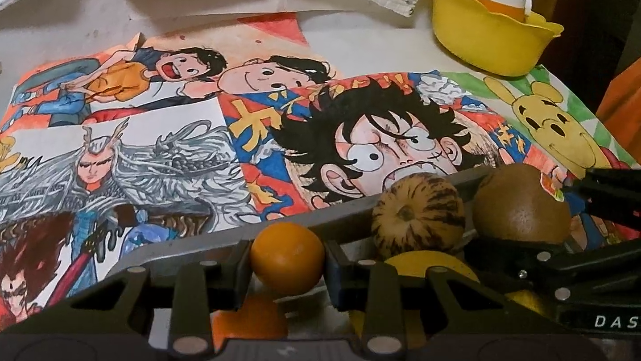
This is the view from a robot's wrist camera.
- The small round orange fruit @ (287, 253) — how wide is it in reality?
[1] 10.1 cm
[2] 5.7 cm
[3] 17.8 cm
[4] 3.2 cm
- 4
- Please tell me whether the cartoon-printed sheet @ (258, 53) or the small round orange fruit @ (287, 253) is farther from the camera.
[1] the small round orange fruit
[2] the cartoon-printed sheet
- 2
